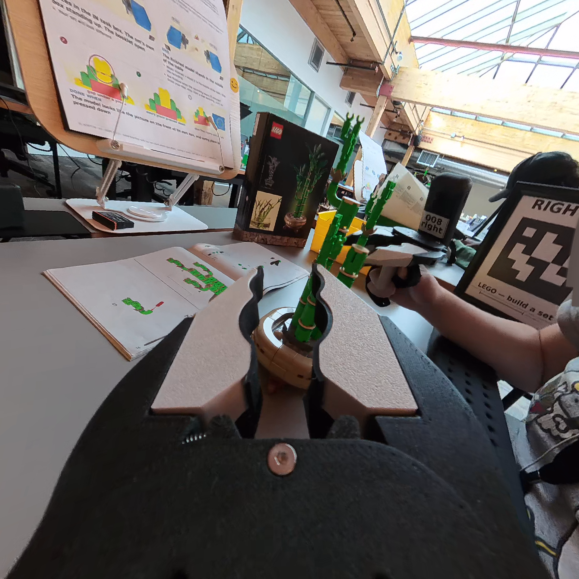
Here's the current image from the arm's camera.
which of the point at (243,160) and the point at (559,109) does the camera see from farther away point at (559,109)
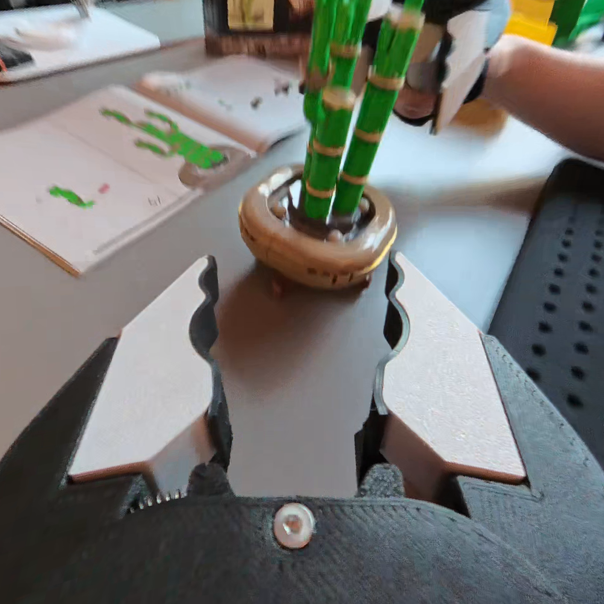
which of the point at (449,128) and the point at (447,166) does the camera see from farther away point at (449,128)
